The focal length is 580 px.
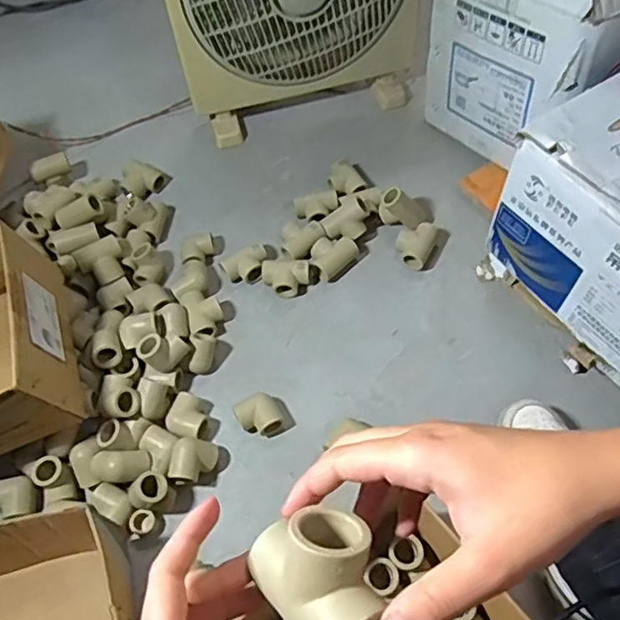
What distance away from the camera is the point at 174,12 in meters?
0.775

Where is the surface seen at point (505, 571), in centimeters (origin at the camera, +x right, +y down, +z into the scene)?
(6.9, 9.3, 20.5)

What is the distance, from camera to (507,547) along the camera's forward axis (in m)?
0.206

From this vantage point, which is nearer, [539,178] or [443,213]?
[539,178]

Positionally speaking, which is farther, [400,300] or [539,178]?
[400,300]

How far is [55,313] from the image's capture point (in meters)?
0.671

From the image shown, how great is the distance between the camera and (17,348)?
564mm

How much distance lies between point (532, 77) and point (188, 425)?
1.989ft

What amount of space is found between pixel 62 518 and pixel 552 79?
0.737 m

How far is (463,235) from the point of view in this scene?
0.842 meters

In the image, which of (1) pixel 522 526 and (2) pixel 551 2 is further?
(2) pixel 551 2

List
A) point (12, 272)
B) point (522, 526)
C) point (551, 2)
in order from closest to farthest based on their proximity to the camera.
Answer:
point (522, 526) → point (12, 272) → point (551, 2)

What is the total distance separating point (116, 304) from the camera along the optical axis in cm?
76.9

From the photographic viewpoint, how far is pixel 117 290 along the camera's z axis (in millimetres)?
782

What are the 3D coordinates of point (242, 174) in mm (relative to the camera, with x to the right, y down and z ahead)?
(-107, -215, 920)

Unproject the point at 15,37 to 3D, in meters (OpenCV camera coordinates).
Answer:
(-0.570, -0.526, 1.119)

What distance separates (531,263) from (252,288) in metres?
0.367

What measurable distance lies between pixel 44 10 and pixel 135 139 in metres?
0.431

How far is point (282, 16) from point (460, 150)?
0.342 metres

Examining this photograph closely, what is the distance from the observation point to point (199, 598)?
247mm

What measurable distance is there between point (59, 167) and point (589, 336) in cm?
78.6

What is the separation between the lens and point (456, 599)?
8.10 inches

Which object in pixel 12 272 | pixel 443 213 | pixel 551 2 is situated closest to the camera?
pixel 12 272
